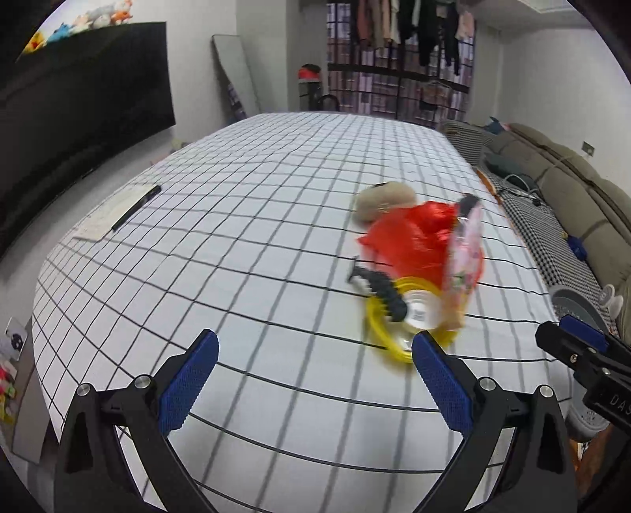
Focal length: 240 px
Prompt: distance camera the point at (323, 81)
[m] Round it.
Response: ~2.91 metres.

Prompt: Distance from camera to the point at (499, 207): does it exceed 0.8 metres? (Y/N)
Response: N.

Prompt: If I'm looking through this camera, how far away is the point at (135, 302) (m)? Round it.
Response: ~0.20 metres.

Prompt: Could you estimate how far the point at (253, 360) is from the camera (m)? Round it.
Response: ~0.17 metres.

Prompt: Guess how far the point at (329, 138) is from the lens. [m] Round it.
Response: ~0.59 metres.

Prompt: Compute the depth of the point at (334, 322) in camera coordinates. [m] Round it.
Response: ~0.19 metres.

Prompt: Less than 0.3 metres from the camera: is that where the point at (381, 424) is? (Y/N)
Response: Y.

